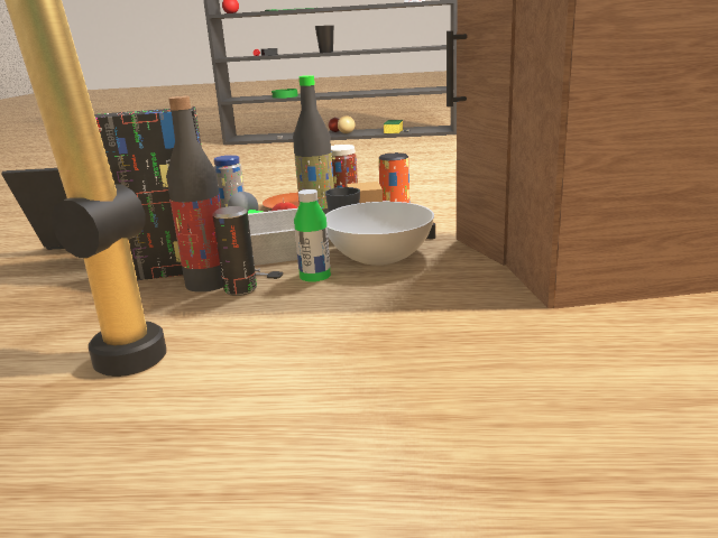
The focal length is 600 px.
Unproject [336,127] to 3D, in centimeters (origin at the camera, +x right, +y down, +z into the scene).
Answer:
(-8.9, -54.9, 233.4)

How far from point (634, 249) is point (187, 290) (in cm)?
67.8

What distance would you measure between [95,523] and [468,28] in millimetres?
856

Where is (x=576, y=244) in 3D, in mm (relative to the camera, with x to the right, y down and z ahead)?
(294, -33, 816)

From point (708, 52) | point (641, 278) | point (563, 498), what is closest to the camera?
point (563, 498)

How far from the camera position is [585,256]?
0.824 metres

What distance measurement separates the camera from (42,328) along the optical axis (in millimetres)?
879

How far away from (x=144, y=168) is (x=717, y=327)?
33.99 inches

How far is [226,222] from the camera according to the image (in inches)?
35.54

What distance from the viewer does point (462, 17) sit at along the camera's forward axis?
978mm

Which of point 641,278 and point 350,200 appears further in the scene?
point 350,200

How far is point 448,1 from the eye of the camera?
6.765ft

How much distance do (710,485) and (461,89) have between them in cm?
71.5

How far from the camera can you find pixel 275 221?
3.915ft

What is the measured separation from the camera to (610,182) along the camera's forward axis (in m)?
0.789

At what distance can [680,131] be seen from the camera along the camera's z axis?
0.776m

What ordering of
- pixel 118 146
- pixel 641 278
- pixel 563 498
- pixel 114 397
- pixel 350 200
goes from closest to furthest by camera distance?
pixel 563 498 < pixel 114 397 < pixel 641 278 < pixel 118 146 < pixel 350 200

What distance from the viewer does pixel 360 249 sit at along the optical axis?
3.246ft

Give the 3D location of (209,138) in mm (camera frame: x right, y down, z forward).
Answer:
(-614, -536, 2475)

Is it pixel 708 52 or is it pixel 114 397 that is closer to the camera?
pixel 114 397

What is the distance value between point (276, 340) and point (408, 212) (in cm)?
42.7

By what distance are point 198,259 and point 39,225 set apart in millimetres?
435
